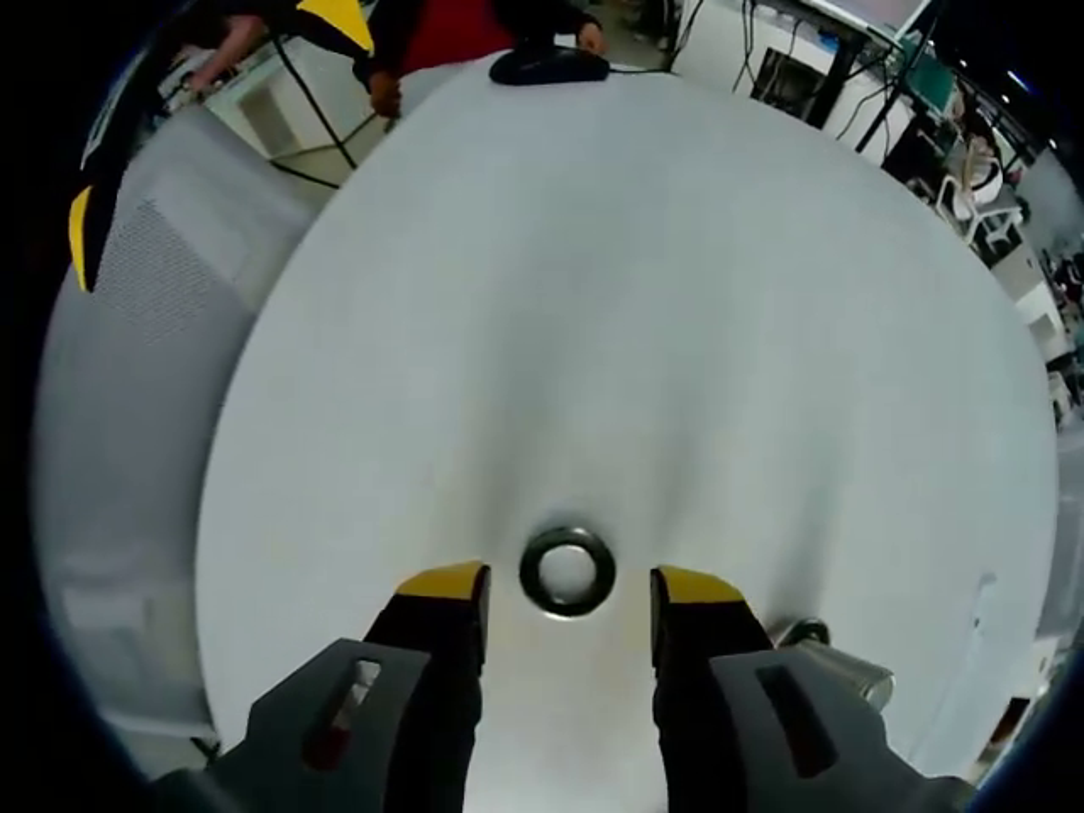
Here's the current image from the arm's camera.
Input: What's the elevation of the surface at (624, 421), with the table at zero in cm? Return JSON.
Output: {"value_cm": 0.0}
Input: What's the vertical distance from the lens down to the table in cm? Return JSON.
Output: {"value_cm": 13.5}
